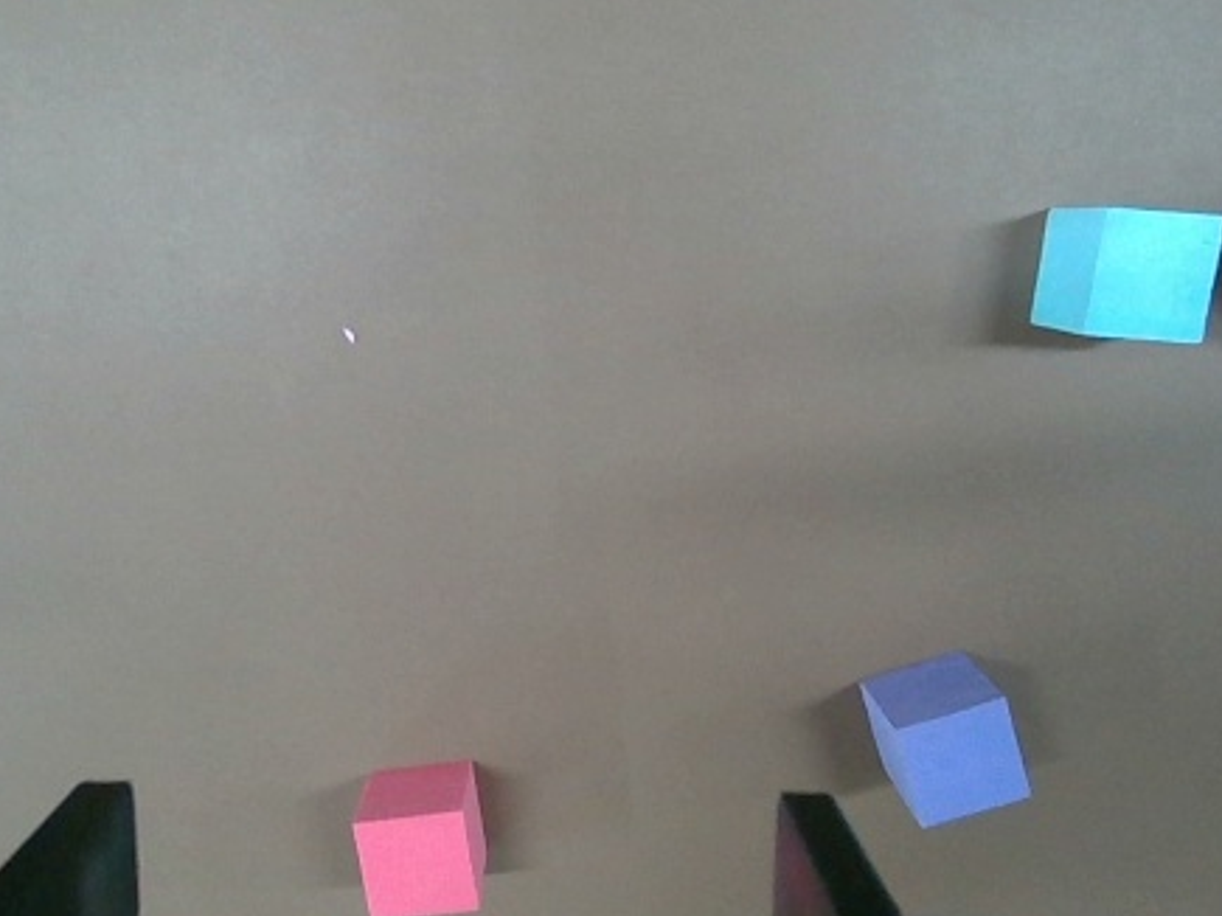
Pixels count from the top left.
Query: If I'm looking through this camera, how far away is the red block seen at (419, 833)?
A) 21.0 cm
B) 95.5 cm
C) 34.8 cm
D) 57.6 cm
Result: D)
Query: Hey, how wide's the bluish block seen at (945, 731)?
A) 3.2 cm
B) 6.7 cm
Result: B)
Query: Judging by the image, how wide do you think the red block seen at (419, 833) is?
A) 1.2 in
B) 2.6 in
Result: B)
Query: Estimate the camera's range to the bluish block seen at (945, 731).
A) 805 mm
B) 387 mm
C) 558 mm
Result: C)
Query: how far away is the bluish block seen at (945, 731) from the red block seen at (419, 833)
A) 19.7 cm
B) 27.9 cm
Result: B)
